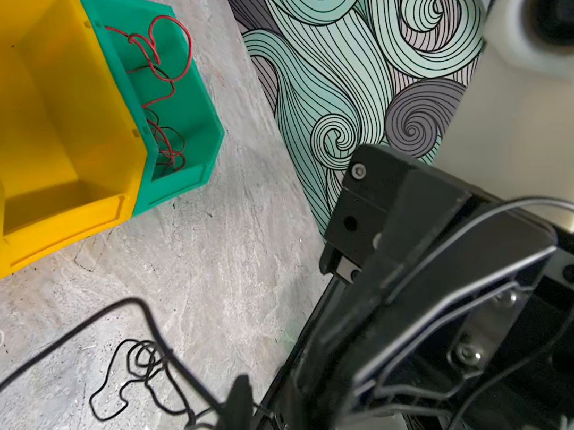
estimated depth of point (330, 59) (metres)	0.703
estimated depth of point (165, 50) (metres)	0.370
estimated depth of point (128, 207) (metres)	0.301
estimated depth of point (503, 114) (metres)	0.113
